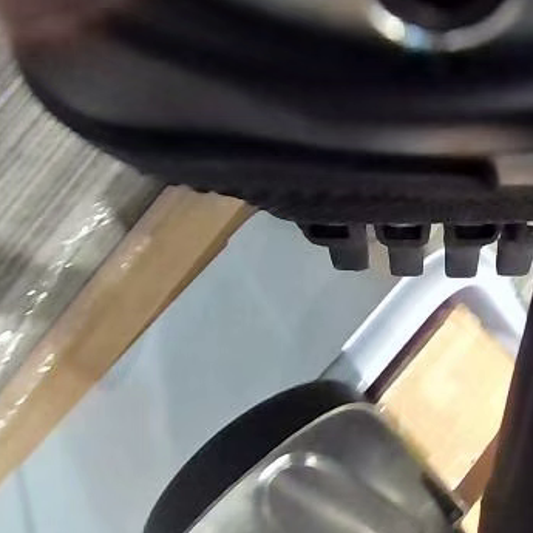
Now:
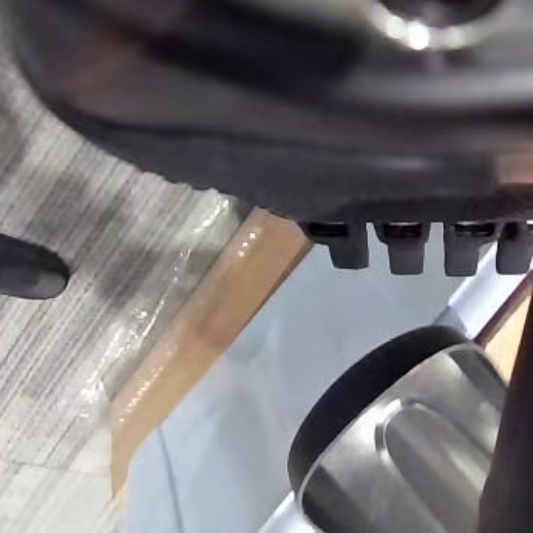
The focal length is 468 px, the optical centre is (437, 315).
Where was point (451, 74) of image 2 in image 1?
moved
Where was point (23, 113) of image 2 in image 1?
out of view
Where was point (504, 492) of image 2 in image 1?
on the gripper
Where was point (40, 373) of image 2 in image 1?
out of view
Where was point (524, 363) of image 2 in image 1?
on the gripper
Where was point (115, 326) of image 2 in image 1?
out of view
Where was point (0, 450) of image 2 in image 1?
out of view
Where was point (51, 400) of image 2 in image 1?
out of view
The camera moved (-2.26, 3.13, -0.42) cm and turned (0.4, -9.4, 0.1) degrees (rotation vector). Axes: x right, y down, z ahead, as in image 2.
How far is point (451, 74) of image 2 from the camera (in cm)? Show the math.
In image 1: it moved, so can't triangulate
Depth by eye ≈ 4.5 cm
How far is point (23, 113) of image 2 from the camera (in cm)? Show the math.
In image 1: out of view, so can't triangulate
Depth by eye ≈ 53.7 cm
